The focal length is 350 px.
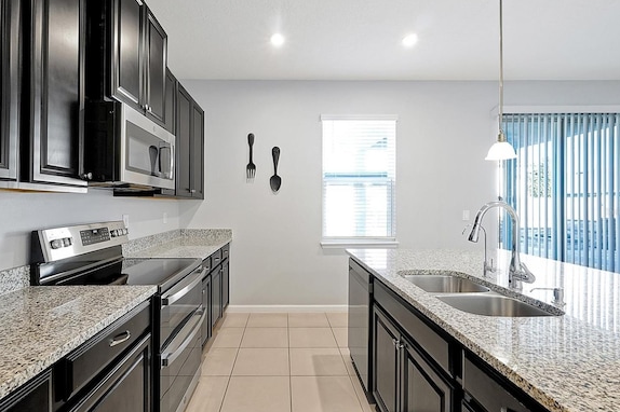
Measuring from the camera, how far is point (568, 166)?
4.14 m

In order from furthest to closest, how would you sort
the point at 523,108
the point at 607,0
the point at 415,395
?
the point at 523,108 > the point at 607,0 > the point at 415,395

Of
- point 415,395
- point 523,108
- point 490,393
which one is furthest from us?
point 523,108

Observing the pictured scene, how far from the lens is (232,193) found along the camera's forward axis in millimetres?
4094

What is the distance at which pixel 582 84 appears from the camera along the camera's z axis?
4.26m

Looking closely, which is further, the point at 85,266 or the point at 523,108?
the point at 523,108

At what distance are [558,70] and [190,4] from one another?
3885 mm

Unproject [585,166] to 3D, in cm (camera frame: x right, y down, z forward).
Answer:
(319, -45, 416)

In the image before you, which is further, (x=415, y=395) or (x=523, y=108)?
(x=523, y=108)

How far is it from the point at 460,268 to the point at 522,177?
2.68 m

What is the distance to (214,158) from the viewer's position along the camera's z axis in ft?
13.4

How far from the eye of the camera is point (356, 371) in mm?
2549

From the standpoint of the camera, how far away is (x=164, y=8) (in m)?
2.62

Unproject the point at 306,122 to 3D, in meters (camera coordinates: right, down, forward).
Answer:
(-0.05, -0.99, 4.14)

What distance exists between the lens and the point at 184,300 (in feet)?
6.37

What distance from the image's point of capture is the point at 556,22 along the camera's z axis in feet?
9.64

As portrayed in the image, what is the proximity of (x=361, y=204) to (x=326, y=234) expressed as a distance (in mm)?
555

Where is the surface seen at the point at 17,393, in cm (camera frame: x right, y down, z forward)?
(-65, 42, 75)

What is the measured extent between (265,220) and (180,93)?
5.56 feet

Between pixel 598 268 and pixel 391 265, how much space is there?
3.45 meters

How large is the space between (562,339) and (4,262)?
204 cm

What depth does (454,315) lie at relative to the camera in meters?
1.18
